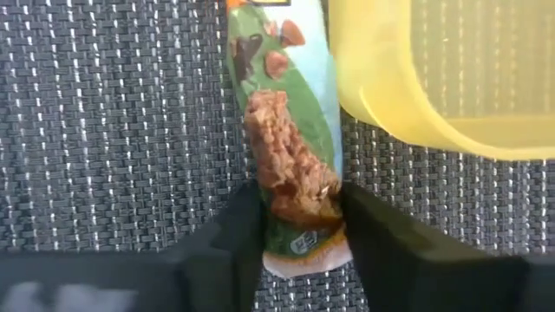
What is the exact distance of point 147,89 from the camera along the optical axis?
0.10 m

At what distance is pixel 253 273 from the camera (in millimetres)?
86

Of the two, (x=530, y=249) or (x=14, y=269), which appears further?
(x=530, y=249)

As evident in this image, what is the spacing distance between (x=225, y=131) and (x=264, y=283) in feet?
0.20

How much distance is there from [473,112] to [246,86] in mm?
92

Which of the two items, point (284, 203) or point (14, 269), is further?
point (284, 203)

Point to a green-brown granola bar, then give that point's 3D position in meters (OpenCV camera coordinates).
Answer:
[282,113], at (0.002, -0.012, 0.084)

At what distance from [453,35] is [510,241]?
0.293 feet

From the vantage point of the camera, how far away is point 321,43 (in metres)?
0.09

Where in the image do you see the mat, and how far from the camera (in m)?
(103, 130), 0.102 m

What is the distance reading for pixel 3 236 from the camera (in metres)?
0.10

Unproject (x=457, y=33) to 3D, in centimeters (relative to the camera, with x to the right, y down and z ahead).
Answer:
(7.1, -4.7, 10.9)

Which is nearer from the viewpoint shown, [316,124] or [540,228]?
[316,124]

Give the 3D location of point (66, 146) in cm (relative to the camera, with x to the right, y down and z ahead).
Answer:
(-7.7, -0.3, 10.1)

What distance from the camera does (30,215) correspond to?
0.333 feet

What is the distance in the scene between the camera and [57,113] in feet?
0.33

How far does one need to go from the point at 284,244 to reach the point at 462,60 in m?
0.10

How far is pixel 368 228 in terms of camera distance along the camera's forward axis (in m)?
0.08

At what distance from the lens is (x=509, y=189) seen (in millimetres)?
116
